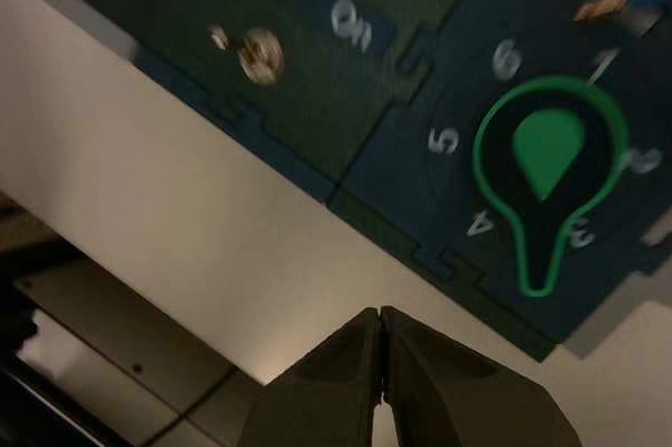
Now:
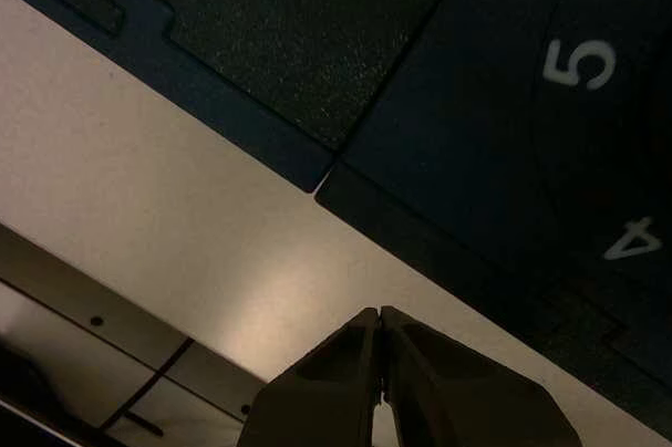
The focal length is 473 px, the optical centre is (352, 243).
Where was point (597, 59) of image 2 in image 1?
[450, 137]
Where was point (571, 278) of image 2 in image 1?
[455, 248]
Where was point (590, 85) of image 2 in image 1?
[448, 151]
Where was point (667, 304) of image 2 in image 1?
[504, 261]
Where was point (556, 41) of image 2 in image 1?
[433, 128]
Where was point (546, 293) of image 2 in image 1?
[443, 258]
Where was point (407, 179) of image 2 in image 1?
[370, 196]
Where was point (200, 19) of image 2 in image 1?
[275, 119]
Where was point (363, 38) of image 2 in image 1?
[349, 128]
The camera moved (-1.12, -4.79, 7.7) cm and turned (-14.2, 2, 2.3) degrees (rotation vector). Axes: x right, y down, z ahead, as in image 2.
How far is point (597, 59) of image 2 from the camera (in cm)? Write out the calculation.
In image 1: (450, 137)
Lens distortion: small
Corrected for the turn = (450, 137) rotated by (14.2, -2, -2.3) degrees = (434, 1)
Disparity in x = 434 - 597 = -163 px
Pixels from centre = 434 - 352 = 82 px
Depth = (focal length × move right - pixels from centre × move ahead) / disparity = (473 × (-1.12) - 82 × 7.7) / (-163) = (-529.76 - 631.4) / (-163) = -1161.16 / (-163) = 7.1 cm
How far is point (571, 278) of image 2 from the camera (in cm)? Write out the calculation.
In image 1: (455, 248)
Lens distortion: small
Corrected for the turn = (455, 248) rotated by (14.2, -2, -2.3) degrees = (438, 125)
Disparity in y = 125 - 278 = -153 px
Pixels from centre = 125 - 243 = -118 px
Depth = (focal length × move down - pixels from centre × move ahead) / disparity = (473 × (-4.79) - (-118) × 7.7) / (-153) = (-2265.67 - (-908.6)) / (-153) = -1357.07 / (-153) = 8.9 cm
